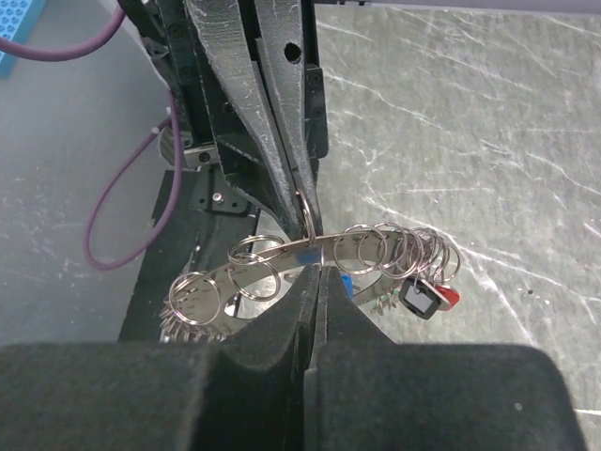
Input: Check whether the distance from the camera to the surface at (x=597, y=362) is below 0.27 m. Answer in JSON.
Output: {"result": false}
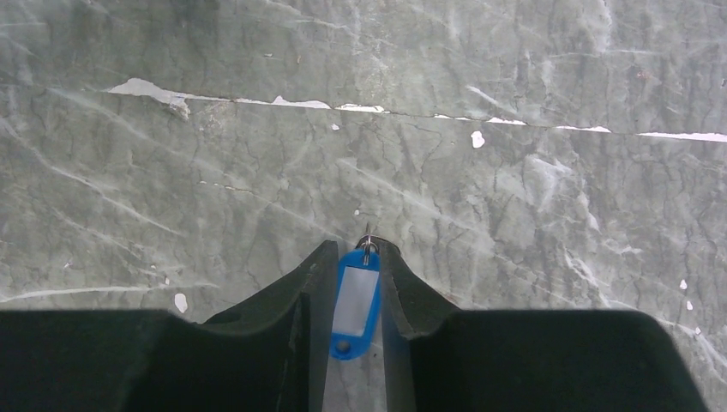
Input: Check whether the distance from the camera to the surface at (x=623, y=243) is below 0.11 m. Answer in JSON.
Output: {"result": false}
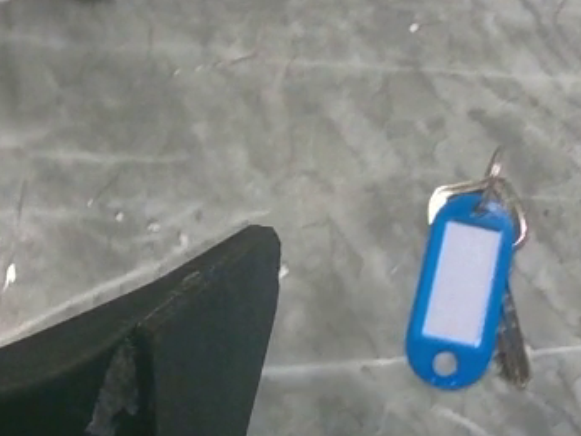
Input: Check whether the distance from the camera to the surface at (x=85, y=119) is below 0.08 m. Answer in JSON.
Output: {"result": false}
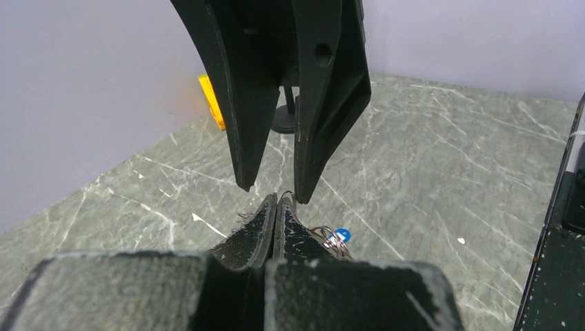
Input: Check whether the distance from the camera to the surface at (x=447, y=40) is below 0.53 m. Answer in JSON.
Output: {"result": false}
